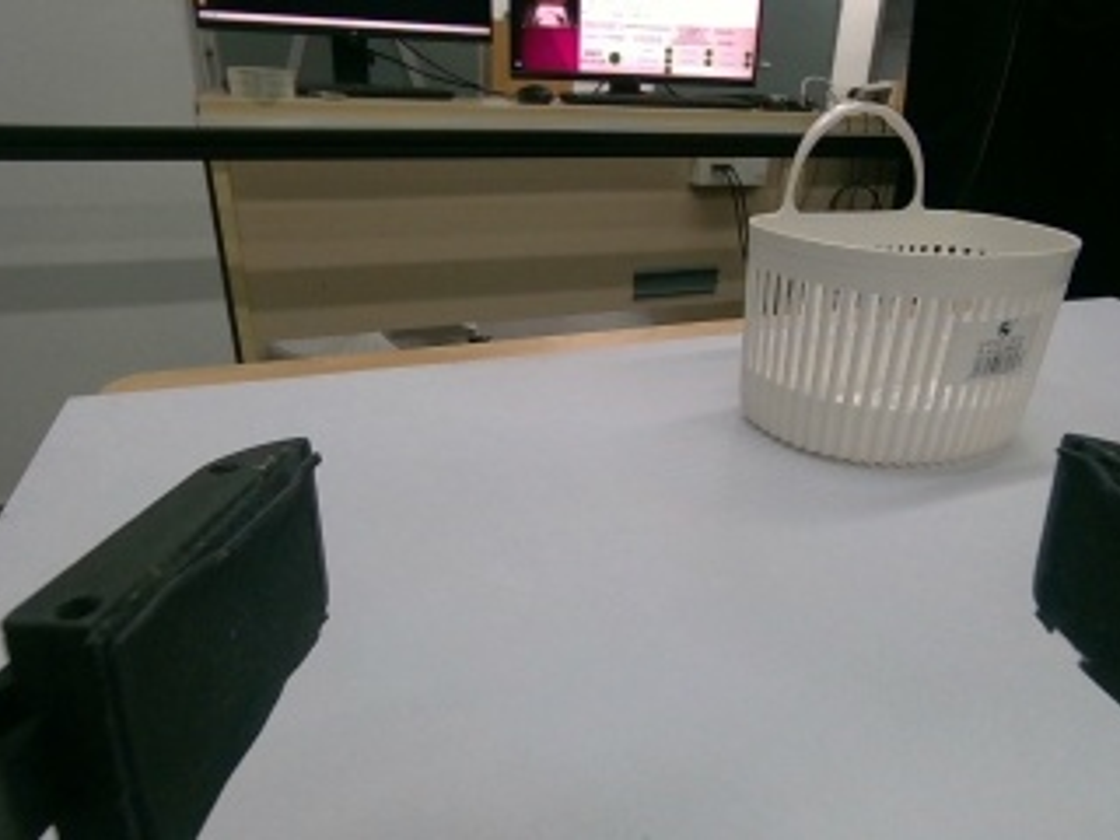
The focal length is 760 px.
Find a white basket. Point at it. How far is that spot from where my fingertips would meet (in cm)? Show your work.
Where the fingertips would meet: at (660, 470), depth ≈ 11.4 cm
White basket: at (901, 299), depth ≈ 31.7 cm
Forward = object depth − fingertip depth = 31.7 − 11.4 = 20.3 cm
Right of the fingertips ≈ 11.8 cm
Down from the fingertips ≈ -5.8 cm
Straight-line distance = √(forward² + right² + down²) = √(20.3² + 11.8² + (-5.8)²) = 24.2 cm
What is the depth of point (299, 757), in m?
0.192
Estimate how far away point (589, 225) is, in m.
1.567
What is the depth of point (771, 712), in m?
0.212
